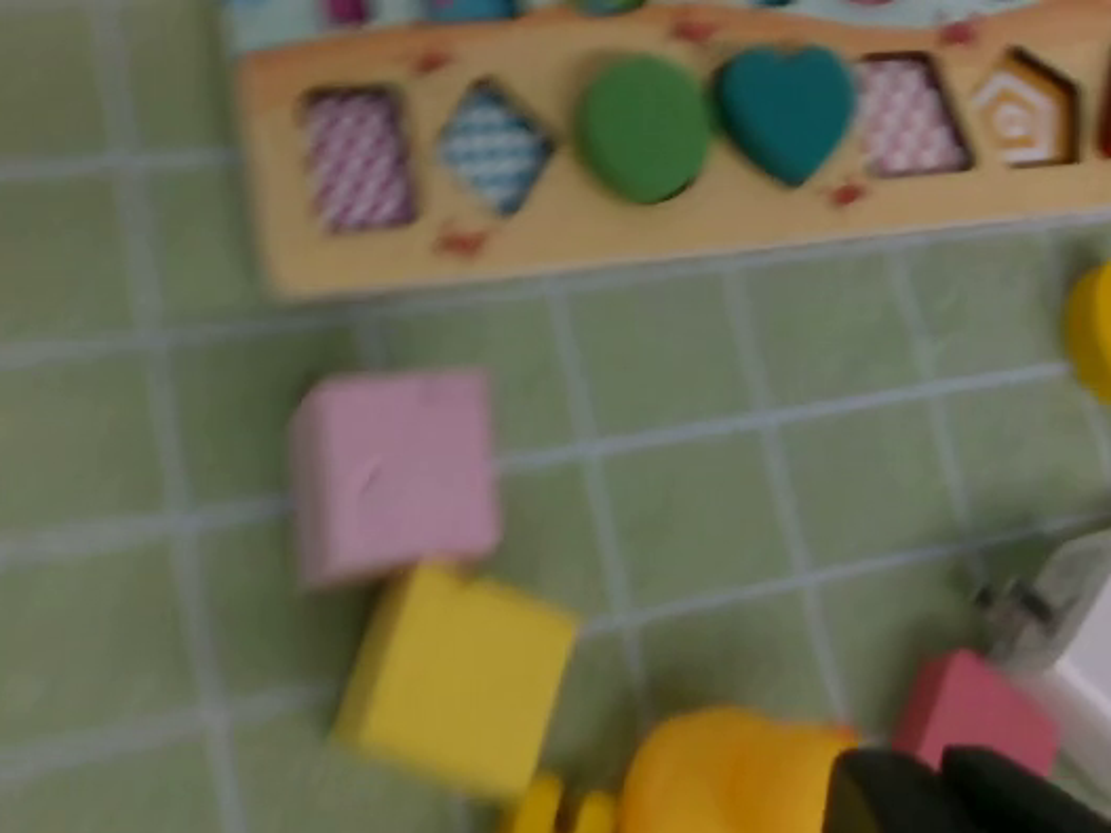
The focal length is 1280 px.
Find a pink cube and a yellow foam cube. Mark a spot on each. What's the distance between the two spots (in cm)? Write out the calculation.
Pink cube: at (391, 448), depth: about 26.5 cm
Yellow foam cube: at (462, 659), depth: about 25.8 cm
Offset across the image: about 4.5 cm
Depth offset = 26.5 - 25.8 = 0.7 cm
Total distance = sqrt(offset across the image^2 + depth offset^2) = sqrt(4.5^2 + 0.7^2) = 4.6 cm
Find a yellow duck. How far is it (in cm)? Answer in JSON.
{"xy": [724, 785], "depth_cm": 27.5}
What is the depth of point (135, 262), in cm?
30.2
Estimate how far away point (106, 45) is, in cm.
31.5
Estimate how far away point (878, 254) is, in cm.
35.8
